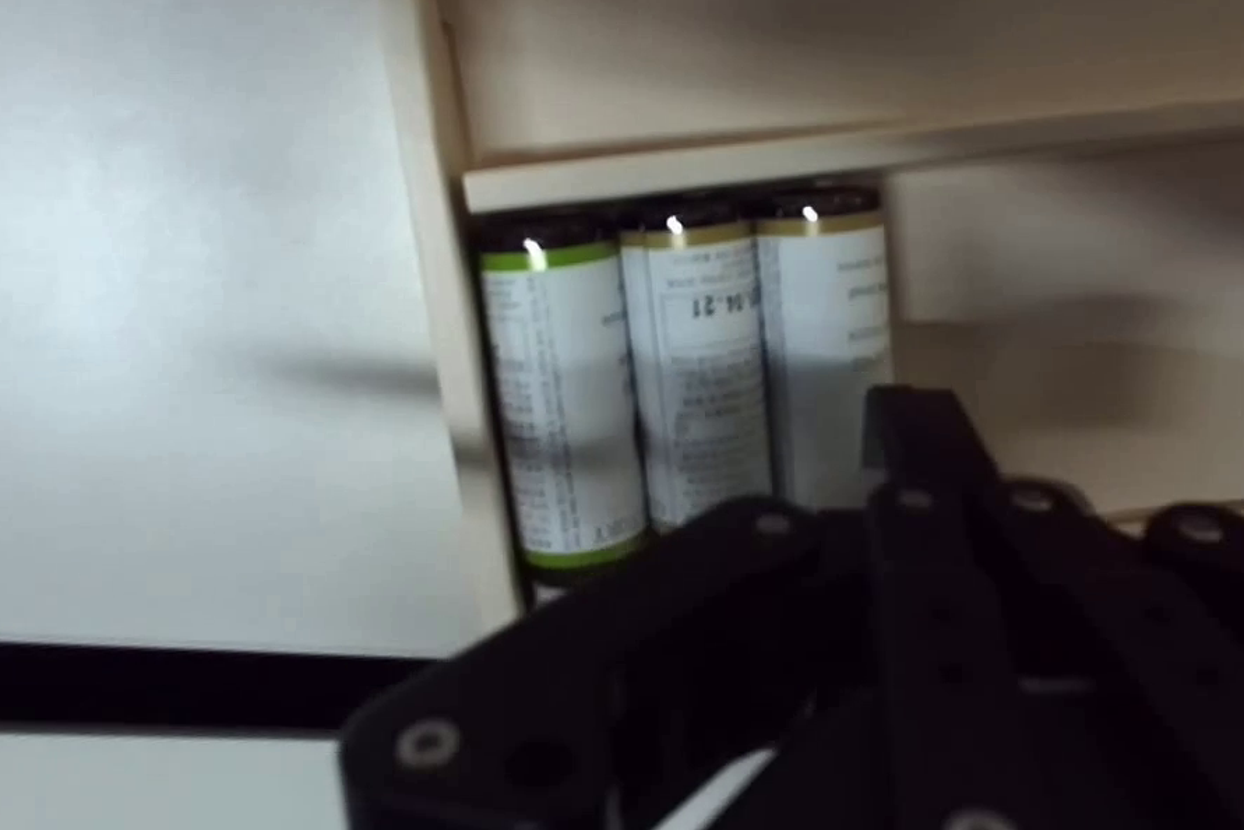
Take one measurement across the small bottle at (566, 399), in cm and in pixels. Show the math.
Physical size ≈ 2.3 cm
Edge pixels: (498, 407), (631, 392)
Apparent size = √((631 - 498)² + (407 - 392)²) = 134 px
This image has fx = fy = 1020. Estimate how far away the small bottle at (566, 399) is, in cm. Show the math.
Depth = focal length × physical size / apparent size = 1020 × 2.3 / 134 = 17.5 cm
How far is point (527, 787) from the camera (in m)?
0.088
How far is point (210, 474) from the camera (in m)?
0.187
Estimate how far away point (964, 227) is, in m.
0.201
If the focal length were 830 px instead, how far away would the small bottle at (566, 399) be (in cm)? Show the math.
Depth = focal length × physical size / apparent size = 830 × 2.3 / 134 = 14.2 cm
